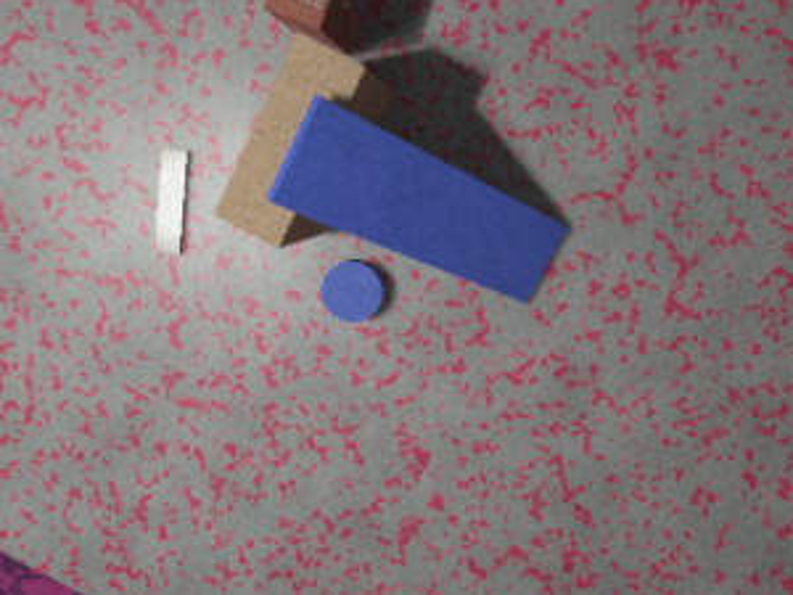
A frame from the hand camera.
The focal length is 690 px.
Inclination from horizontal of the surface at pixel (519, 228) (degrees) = 37
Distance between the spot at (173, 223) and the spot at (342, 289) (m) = 0.143
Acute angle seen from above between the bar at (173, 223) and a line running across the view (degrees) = 83
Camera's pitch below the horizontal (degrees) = 78
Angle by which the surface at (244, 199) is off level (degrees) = 0
